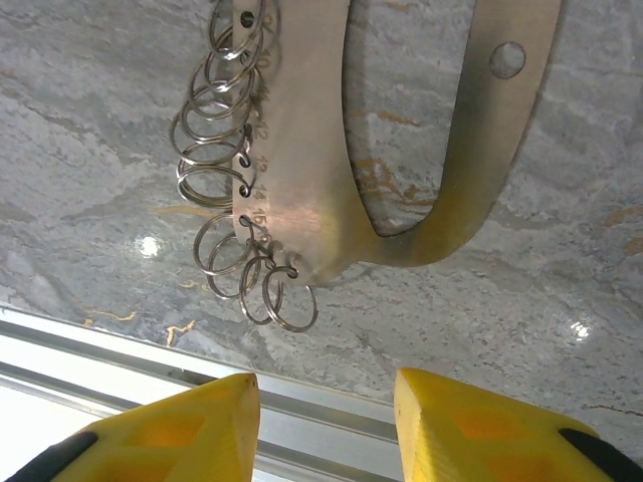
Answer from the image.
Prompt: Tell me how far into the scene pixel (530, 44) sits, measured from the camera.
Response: 9.5cm

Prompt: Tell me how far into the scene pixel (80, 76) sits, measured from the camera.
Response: 13.5cm

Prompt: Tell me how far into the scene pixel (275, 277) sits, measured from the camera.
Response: 14.1cm

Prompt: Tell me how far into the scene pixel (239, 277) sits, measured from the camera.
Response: 14.6cm

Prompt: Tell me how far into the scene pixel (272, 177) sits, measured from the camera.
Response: 12.7cm

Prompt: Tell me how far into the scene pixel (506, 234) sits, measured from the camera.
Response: 11.3cm

